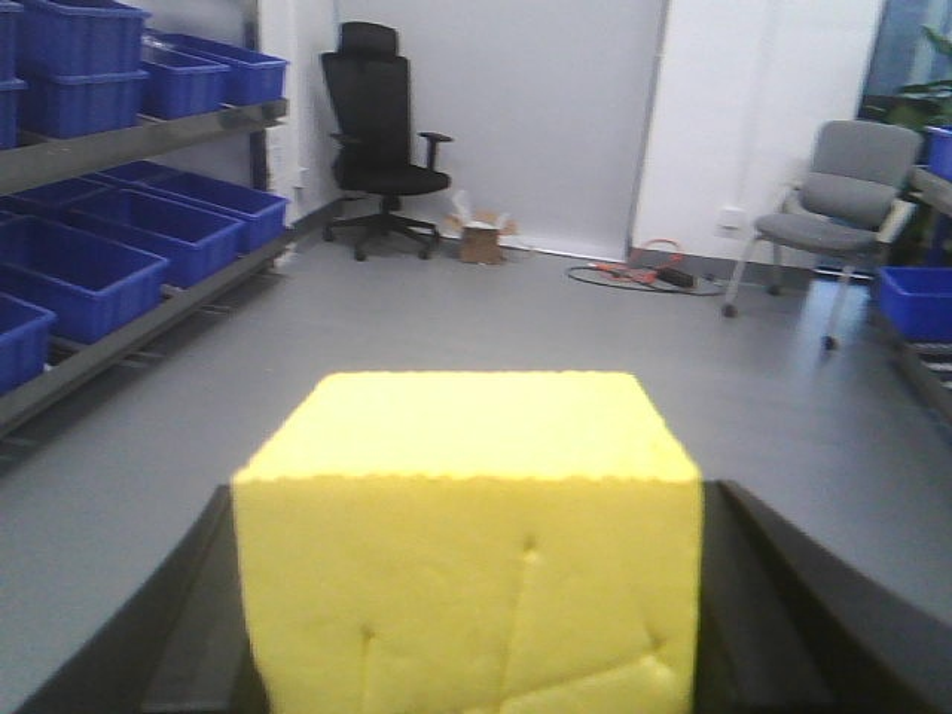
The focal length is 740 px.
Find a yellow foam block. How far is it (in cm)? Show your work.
Position in the image: (467, 542)
Opposite edges: (238, 542), (699, 542)
Apparent size = 699 - 238 = 461 px
True size ≈ 5.0 cm
Distance from the camera = focal length · true size / apparent size = 740 · 5.0 / 461 = 8.0 cm
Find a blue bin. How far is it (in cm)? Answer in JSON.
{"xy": [137, 208], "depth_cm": 262.3}
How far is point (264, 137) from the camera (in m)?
3.020
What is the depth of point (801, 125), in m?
3.390
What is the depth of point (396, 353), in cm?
258.1
